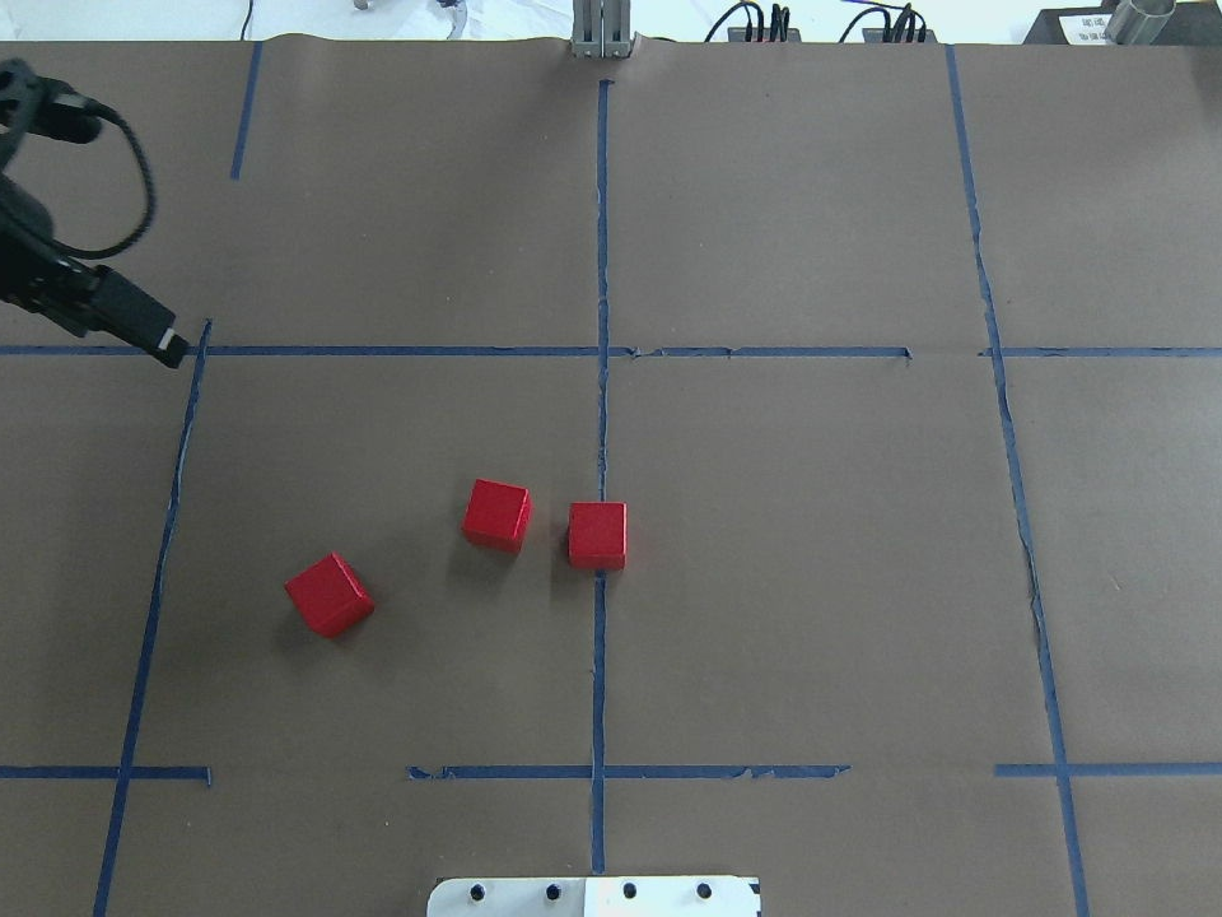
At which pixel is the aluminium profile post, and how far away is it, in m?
(601, 29), 0.992 m
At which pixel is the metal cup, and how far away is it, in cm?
(1133, 22), 107.1 cm
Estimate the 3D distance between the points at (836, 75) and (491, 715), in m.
0.80
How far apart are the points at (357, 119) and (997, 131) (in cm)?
71.4
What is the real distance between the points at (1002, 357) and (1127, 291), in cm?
16.5
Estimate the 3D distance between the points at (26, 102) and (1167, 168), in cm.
106.2
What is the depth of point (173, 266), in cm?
93.2
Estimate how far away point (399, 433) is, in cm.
86.4
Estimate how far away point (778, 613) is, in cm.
80.5
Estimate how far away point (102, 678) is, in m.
0.78
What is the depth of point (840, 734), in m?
0.77
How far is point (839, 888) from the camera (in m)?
0.73
